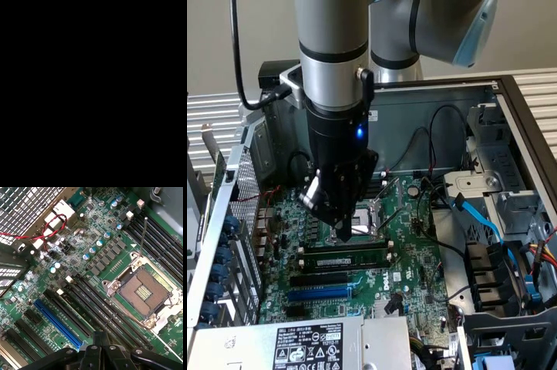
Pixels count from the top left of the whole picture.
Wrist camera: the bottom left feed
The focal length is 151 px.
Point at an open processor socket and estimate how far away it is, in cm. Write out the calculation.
Pixel: (143, 289)
Edges: (124, 313), (164, 273)
Apparent size = √((164 - 124)² + (313 - 273)²) = 57 px
Real size ≈ 7.9 cm
Distance from the camera = focal length · real size / apparent size = 151 · 7.9 / 57 = 20.9 cm
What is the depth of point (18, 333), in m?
0.223
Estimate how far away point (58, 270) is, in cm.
21.8
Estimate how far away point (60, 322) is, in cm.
21.4
